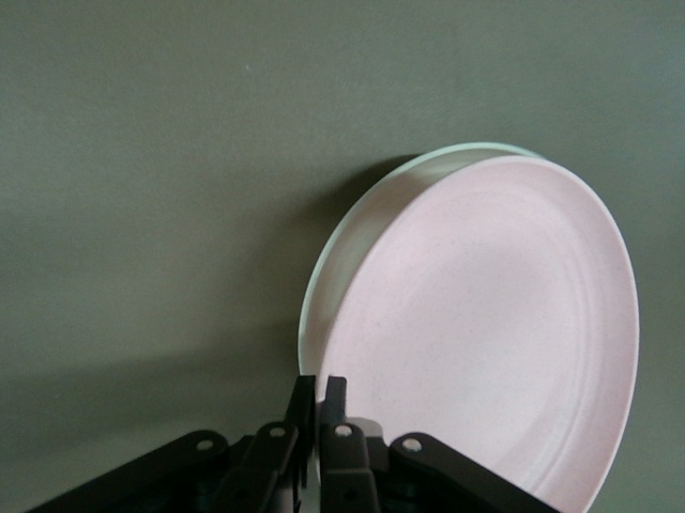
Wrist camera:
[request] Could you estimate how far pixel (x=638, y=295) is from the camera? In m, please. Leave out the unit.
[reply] 0.299
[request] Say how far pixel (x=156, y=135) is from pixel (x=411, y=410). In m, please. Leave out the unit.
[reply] 0.172
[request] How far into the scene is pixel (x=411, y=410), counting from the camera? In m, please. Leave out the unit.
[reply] 0.198
